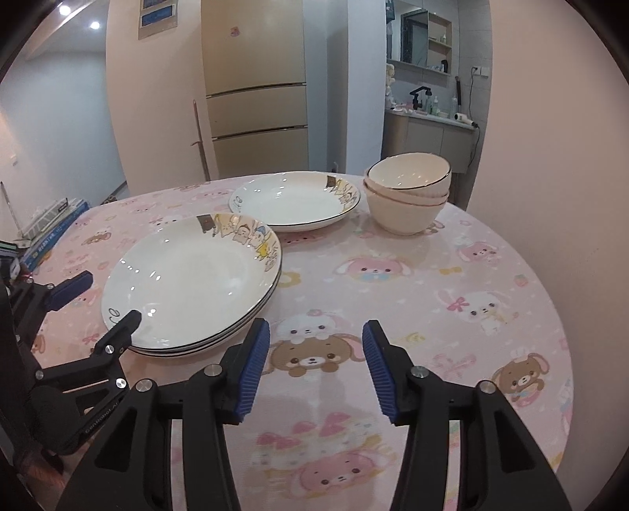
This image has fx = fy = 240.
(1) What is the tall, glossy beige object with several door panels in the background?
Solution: A fridge
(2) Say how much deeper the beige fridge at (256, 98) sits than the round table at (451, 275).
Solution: About 74.0 cm.
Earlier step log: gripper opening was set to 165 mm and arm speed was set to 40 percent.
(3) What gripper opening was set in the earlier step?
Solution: 165 mm
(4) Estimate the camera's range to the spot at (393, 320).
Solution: About 21.4 cm.
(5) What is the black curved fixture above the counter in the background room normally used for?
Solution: Running water for washing
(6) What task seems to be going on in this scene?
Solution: Sorting or stacking dishes
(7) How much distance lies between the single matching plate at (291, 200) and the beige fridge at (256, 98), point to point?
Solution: About 97.1 cm.
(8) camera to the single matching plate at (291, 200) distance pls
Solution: About 40.9 cm.
